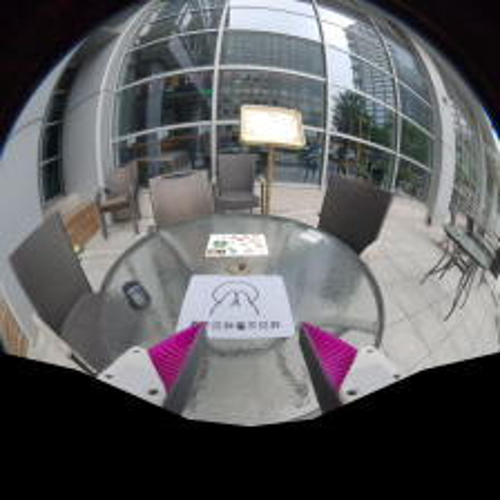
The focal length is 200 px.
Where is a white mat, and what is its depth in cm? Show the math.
Location: (239, 304)
Edges: (181, 306), (289, 306)
Span in pixels = 289 - 181 = 108 px
Real span ≈ 26.9 cm
Depth = focal length × real span / span in pixels = 200 × 26.9 / 108 = 49.8 cm
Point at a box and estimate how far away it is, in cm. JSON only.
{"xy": [235, 246], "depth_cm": 71.4}
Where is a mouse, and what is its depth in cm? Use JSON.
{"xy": [137, 293], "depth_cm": 44.0}
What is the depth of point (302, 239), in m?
0.772
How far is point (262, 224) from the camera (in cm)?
88.9
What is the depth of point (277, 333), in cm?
39.9
